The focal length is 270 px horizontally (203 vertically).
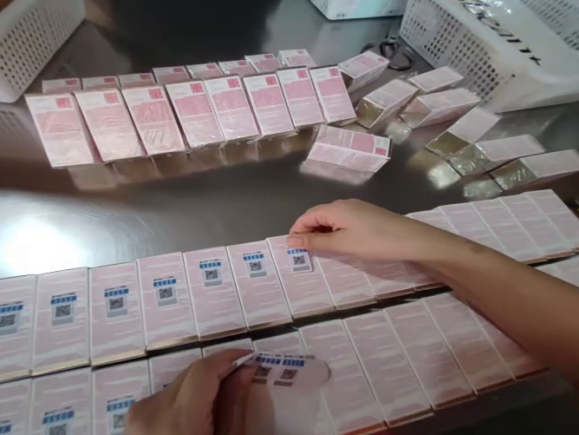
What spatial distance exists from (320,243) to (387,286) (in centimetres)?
9.9

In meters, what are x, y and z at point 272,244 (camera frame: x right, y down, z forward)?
(-0.018, 0.036, 0.281)

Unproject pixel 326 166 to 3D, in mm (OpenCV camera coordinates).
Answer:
(53, -100, 417)

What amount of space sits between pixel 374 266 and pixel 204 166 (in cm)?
29.0

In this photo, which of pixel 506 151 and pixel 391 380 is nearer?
pixel 391 380

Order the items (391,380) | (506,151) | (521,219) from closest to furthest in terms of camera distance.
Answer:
(391,380)
(521,219)
(506,151)

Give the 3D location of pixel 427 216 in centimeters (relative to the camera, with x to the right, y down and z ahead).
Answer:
(15.7, -0.2, 34.0)

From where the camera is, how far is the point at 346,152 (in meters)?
0.378

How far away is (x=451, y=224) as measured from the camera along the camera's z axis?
1.113ft

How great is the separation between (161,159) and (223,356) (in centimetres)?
32.7

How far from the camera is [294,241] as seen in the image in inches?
10.27

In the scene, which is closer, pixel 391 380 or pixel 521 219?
pixel 391 380

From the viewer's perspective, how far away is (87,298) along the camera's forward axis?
0.219 metres

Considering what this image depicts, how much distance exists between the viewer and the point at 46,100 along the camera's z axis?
26.7 cm

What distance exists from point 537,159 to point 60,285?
1.988 feet

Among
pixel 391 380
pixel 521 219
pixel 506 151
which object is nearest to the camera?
pixel 391 380

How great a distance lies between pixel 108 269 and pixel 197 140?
22.6cm

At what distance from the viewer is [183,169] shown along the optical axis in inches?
14.98

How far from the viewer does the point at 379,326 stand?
0.262 metres

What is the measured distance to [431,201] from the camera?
0.507 metres

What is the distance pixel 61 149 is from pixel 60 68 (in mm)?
303

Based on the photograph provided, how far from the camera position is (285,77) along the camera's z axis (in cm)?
37.1
